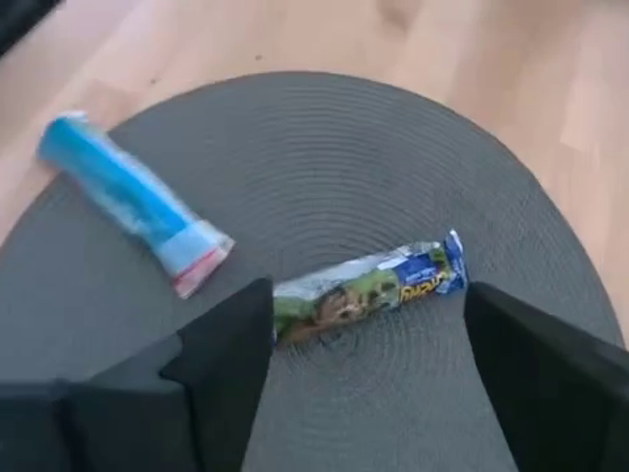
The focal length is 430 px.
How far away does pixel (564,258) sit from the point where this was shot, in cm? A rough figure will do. 28 centimeters
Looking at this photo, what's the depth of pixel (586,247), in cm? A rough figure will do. 29 centimeters
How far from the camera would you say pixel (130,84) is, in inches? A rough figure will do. 11 inches
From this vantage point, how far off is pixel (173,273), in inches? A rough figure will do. 9 inches
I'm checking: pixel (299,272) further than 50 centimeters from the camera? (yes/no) no
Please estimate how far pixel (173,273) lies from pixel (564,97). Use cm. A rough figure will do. 33 centimeters
